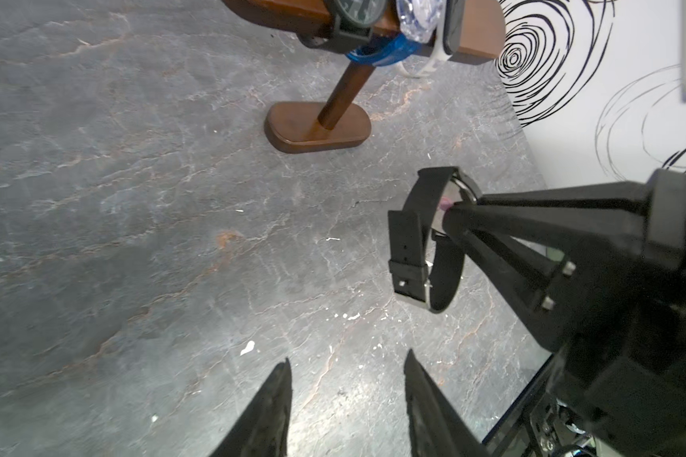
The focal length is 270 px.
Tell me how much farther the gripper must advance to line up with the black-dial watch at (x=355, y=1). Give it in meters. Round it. 0.11 meters
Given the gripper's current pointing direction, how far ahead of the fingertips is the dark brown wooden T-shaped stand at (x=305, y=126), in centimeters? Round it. 22 centimeters
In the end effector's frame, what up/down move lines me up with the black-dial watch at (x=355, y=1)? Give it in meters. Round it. 0.12 meters up
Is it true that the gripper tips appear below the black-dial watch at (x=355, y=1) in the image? yes
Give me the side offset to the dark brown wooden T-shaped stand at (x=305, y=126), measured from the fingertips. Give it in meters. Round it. 0.04 meters left
